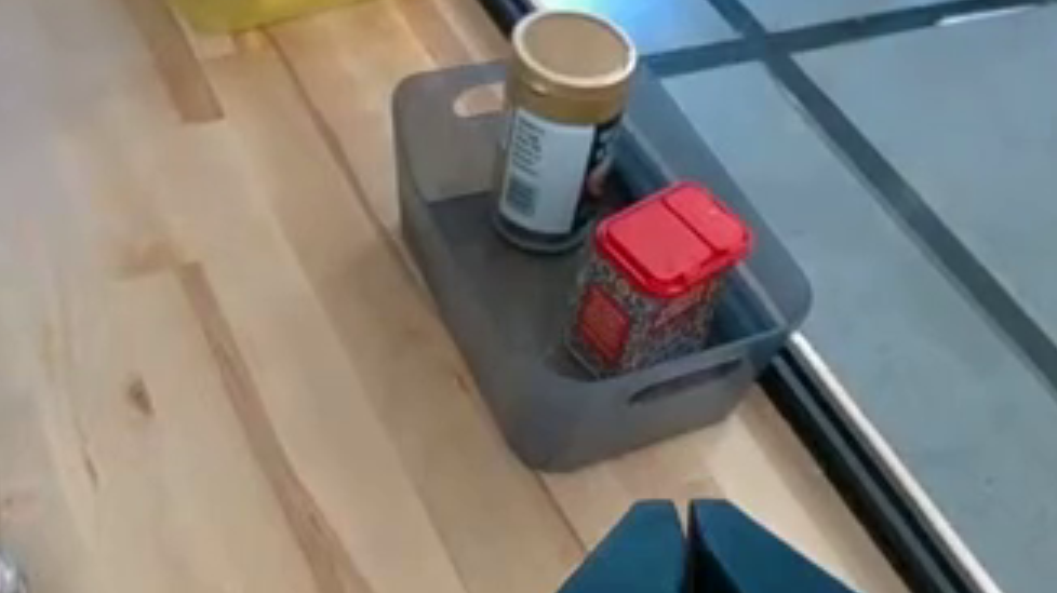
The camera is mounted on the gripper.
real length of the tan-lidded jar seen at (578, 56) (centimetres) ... 11.6
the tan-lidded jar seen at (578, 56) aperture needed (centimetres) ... 5.0
